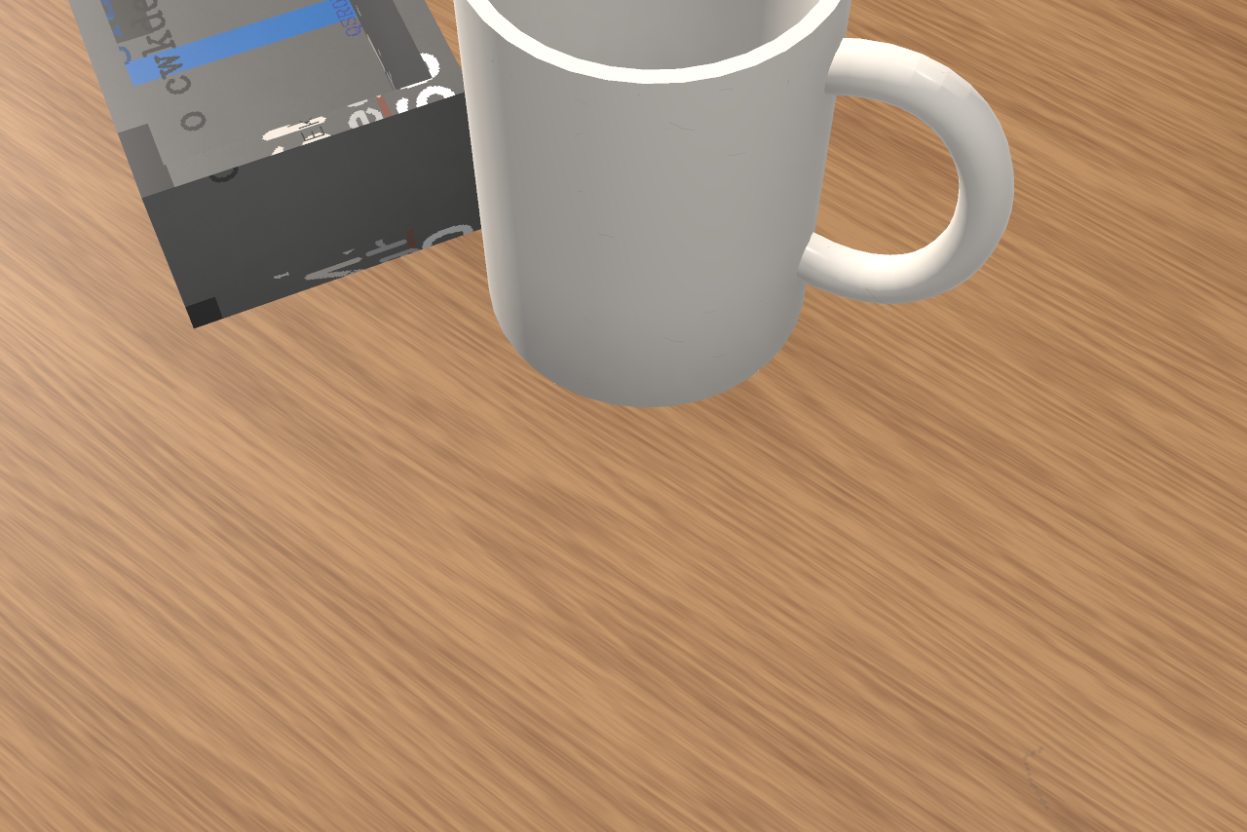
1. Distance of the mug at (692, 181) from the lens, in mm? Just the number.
286
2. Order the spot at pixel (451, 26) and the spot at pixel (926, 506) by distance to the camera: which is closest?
spot at pixel (926, 506)
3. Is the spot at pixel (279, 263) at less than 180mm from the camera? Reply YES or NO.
NO
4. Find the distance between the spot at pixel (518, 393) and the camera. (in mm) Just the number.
350
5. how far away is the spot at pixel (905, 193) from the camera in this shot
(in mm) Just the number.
378
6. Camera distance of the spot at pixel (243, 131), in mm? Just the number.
384
